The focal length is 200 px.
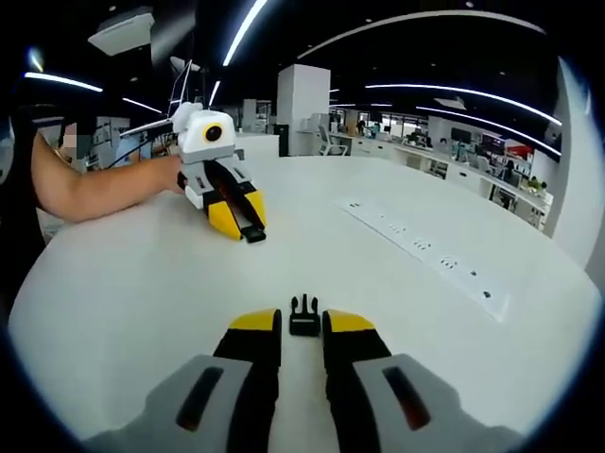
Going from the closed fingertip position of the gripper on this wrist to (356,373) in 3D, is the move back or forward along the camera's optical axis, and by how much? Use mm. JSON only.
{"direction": "back", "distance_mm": 75}

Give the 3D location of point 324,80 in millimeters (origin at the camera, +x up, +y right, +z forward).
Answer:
(3533, 564, 3922)

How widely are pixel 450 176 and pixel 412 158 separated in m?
0.91

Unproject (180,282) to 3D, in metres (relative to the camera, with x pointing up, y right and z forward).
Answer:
(-0.049, -0.104, 0.143)

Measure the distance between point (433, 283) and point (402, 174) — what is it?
0.52 m

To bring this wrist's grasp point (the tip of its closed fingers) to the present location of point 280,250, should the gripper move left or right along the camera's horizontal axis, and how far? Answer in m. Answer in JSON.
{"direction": "left", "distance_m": 0.032}

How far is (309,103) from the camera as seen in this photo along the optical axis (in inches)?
160.70

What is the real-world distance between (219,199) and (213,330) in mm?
144

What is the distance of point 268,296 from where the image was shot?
0.461 feet

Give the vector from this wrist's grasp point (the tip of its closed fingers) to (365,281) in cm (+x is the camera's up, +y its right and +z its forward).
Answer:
(0.8, 4.2, 2.9)

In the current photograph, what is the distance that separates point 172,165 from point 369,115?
540.0cm

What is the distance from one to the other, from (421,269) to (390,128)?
5481 millimetres

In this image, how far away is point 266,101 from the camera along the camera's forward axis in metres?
4.79

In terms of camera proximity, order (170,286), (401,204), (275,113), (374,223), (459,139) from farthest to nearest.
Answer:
1. (275,113)
2. (459,139)
3. (401,204)
4. (374,223)
5. (170,286)

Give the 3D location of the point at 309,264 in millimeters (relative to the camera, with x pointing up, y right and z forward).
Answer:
(-35, 7, 176)

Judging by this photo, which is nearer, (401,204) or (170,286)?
(170,286)

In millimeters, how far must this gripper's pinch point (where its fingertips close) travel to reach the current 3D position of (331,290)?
25

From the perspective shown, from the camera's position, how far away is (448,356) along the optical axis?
8.4 cm

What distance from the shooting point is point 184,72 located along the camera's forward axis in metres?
0.53

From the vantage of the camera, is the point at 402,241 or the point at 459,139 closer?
the point at 402,241

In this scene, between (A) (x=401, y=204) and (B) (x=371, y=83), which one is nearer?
(A) (x=401, y=204)

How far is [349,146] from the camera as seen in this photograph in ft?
9.84

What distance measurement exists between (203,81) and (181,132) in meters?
1.60

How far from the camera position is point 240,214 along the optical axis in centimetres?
24.3

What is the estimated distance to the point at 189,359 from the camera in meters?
0.09

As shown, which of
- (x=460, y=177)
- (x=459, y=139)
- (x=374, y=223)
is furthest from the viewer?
(x=459, y=139)

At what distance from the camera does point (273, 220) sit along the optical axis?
24.9 centimetres
